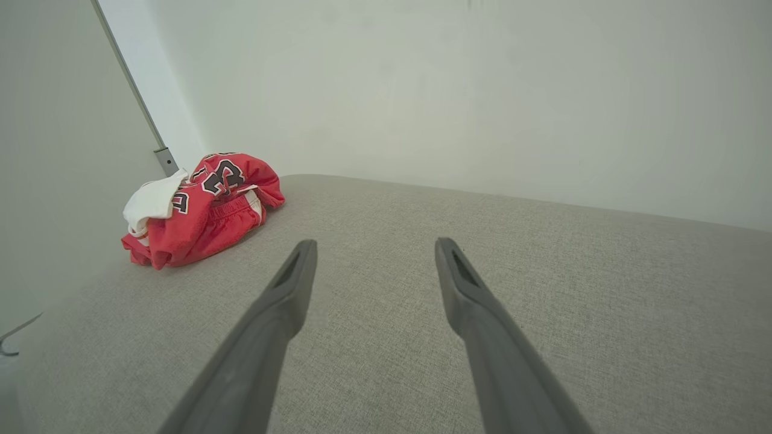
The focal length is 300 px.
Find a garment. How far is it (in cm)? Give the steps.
Position in the image: (229, 190)
Edge pixels: (155, 268), (263, 161)
Size in pixels = sqrt((263 - 155)^2 + (268 - 161)^2) = 152 px
Physical size ≈ 19.5 cm
Distance = focal length * physical size / size in pixels = 300 * 19.5 / 152 = 38.5 cm
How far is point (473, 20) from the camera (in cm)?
44.5
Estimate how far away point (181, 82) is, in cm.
93.6
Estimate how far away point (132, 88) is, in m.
0.86
